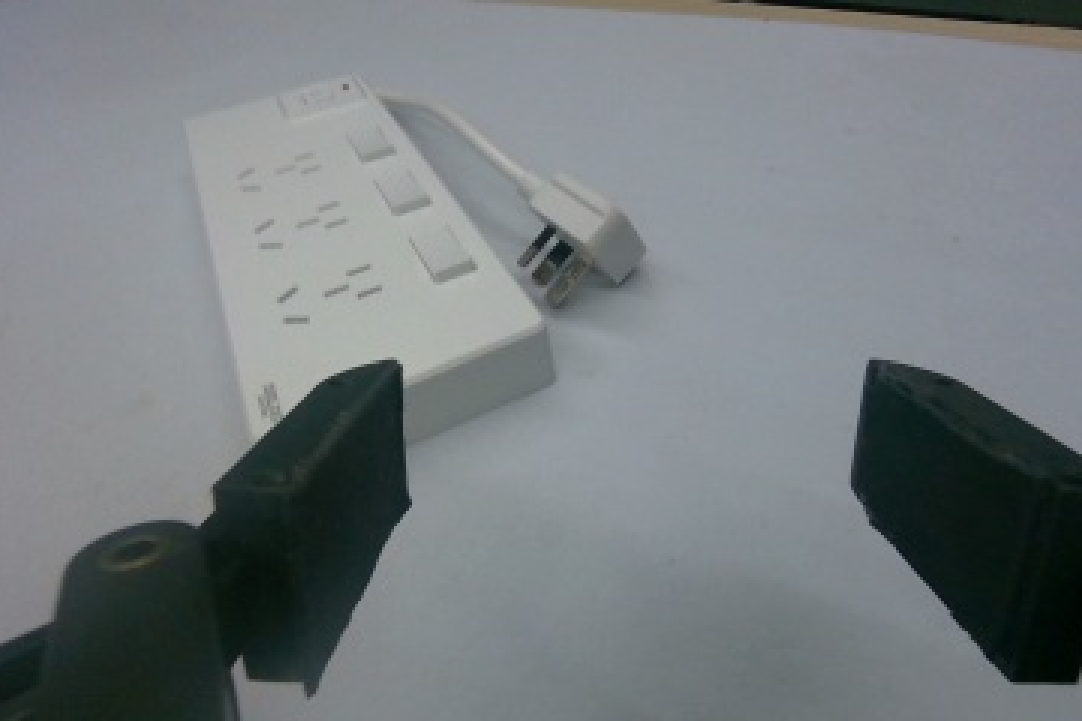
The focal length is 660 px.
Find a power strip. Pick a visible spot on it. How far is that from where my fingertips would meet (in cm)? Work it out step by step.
Where the fingertips would meet: at (621, 398), depth ≈ 11.2 cm
Power strip: at (365, 277), depth ≈ 20.9 cm
Forward = object depth - fingertip depth = 20.9 - 11.2 = 9.7 cm
Right of the fingertips ≈ -7.4 cm
Down from the fingertips ≈ -3.3 cm
Distance = √(forward² + right² + down²) = √(9.7² + (-7.4)² + (-3.3)²) = 12.6 cm
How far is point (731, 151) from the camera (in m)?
0.298
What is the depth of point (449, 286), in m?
0.204
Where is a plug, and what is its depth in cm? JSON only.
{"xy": [599, 247], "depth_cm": 21.4}
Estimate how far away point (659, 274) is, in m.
0.241
